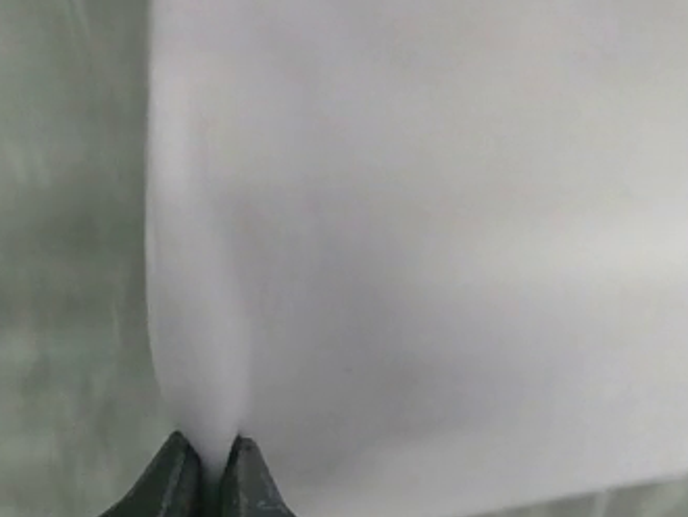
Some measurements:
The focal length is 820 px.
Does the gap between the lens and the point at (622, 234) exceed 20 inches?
No
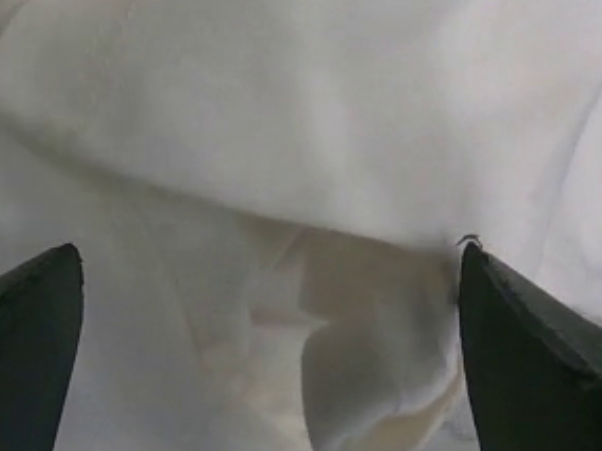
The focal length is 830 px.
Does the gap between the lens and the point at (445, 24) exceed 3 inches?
Yes
